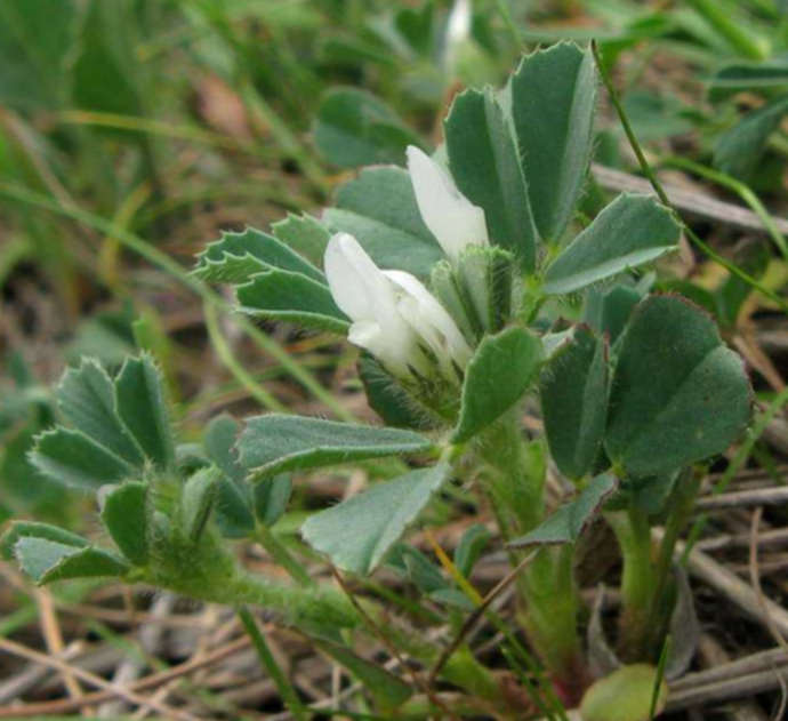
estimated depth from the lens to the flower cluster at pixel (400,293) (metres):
0.10
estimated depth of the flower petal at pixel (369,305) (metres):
0.10
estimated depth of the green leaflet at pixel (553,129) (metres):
0.11
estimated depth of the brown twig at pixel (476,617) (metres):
0.11
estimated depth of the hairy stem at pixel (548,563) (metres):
0.11
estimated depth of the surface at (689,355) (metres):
0.10
